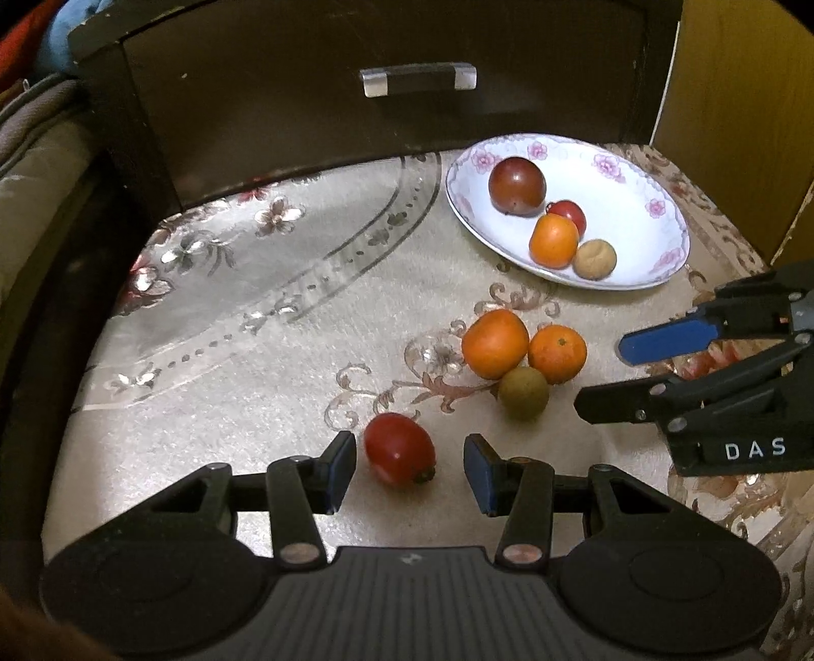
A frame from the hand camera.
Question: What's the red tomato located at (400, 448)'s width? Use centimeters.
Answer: That'd be about 2.7 centimeters.

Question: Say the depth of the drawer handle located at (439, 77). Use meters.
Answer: It's 0.234 meters away.

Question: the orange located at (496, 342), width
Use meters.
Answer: My estimate is 0.034 meters.

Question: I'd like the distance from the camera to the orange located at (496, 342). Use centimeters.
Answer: It's 17.6 centimeters away.

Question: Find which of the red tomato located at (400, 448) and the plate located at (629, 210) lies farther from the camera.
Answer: It's the plate.

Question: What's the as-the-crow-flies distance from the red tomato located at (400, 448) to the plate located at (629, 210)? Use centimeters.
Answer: Looks like 26.1 centimeters.

